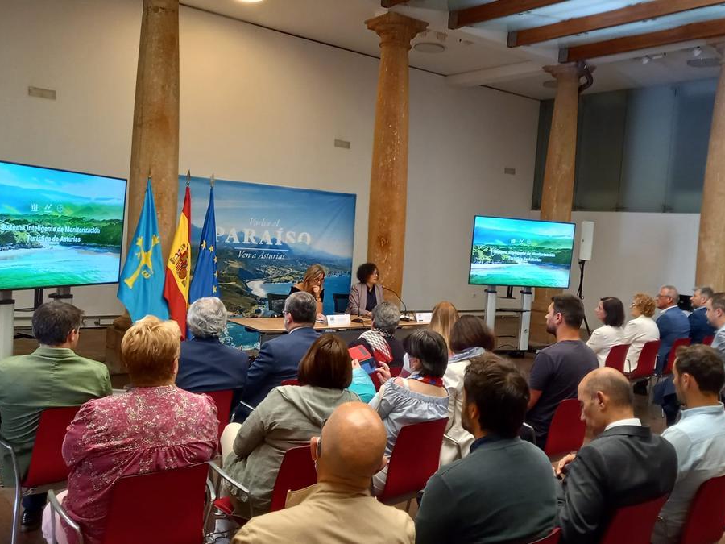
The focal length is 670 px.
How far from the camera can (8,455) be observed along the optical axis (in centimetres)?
287

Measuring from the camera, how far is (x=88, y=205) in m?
5.26

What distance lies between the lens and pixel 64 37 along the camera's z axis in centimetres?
813

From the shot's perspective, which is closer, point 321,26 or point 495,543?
point 495,543

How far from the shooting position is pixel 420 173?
11.6 meters

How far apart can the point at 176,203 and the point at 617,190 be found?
8509 mm

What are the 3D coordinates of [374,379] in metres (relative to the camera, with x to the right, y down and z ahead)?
(0.07, 0.61, 3.83)

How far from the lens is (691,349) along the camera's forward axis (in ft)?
8.34

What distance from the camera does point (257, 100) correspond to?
9.62m

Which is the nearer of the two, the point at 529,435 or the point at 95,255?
the point at 529,435

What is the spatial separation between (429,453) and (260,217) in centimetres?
713

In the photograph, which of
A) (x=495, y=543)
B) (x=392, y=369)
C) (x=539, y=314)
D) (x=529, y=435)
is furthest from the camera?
(x=539, y=314)

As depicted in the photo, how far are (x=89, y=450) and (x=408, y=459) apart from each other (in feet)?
4.21

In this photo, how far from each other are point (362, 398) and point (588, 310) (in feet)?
32.3

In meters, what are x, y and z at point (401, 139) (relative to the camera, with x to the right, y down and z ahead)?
(0.47, -1.60, 8.11)

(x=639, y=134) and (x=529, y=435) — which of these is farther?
(x=639, y=134)

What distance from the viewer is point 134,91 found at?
28.7ft

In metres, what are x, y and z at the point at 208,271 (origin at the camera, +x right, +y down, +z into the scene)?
(-1.40, -0.01, 6.25)

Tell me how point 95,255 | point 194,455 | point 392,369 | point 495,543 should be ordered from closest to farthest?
point 495,543
point 194,455
point 392,369
point 95,255

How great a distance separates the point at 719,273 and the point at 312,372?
7370mm

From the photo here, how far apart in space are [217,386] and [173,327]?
3.41 feet

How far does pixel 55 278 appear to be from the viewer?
5.00 meters

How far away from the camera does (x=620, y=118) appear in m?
12.0
